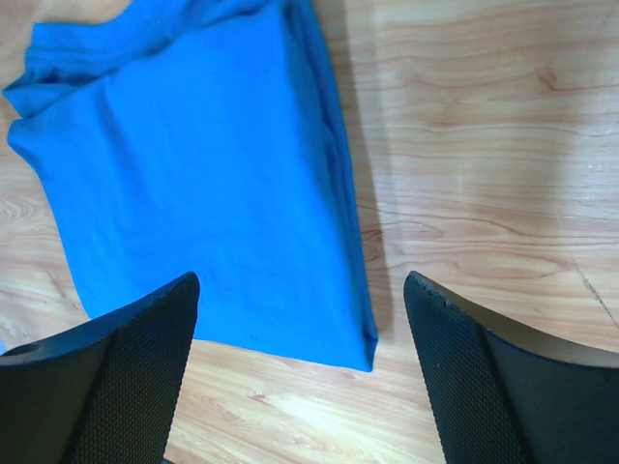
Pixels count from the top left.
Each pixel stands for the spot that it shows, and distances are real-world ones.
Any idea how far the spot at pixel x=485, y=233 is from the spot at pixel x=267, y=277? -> 11.9 cm
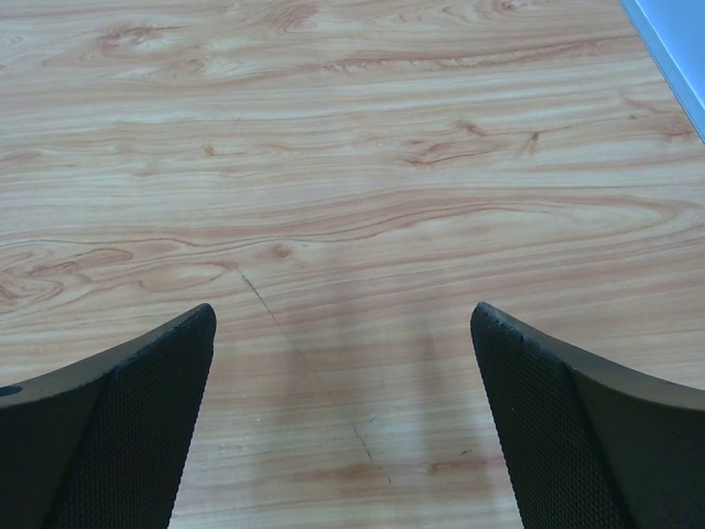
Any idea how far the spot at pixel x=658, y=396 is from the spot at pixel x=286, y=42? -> 29.9 cm
